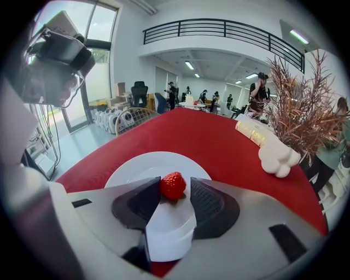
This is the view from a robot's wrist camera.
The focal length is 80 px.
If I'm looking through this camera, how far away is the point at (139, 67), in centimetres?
around 271.5 centimetres

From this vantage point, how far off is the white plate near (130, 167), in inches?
around 4.8 inches

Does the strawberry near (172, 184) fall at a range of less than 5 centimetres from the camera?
nope

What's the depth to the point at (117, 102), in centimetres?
around 223.7 centimetres

